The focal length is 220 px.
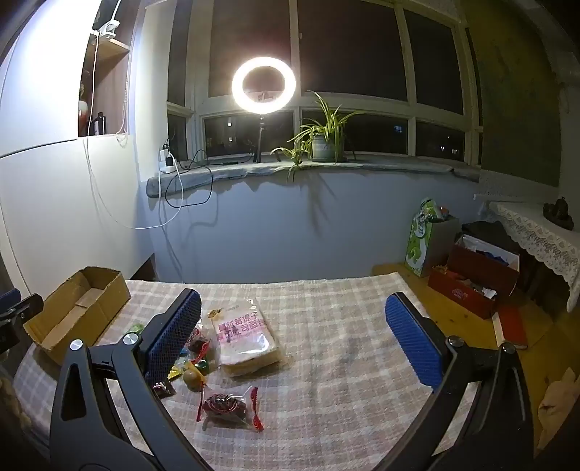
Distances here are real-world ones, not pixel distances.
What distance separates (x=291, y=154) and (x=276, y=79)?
0.43m

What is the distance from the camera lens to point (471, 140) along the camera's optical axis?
1.43 meters

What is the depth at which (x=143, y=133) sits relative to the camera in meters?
0.73

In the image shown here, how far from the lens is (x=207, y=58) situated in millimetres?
1159

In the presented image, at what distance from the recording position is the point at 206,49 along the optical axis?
112.6 cm

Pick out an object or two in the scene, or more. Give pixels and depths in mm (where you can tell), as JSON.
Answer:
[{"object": "plant", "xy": [324, 131], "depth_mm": 755}, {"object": "windows", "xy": [344, 54]}]

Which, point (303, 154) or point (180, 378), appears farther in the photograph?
point (303, 154)

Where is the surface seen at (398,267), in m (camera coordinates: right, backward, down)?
(0.476, -0.903, 0.170)

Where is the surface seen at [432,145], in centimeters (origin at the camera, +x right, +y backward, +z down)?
(117.1, -149.2, -69.8)

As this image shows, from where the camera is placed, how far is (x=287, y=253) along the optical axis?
2.919 feet

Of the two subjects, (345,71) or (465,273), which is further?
(345,71)

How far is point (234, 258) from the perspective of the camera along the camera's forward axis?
0.89m

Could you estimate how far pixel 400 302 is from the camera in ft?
0.30

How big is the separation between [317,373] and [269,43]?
177.7 cm

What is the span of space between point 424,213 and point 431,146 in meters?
1.14

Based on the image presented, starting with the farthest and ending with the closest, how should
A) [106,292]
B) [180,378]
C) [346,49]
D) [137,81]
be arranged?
[346,49] → [137,81] → [106,292] → [180,378]

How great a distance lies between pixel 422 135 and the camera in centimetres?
146.0

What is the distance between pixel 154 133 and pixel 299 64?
107.2cm
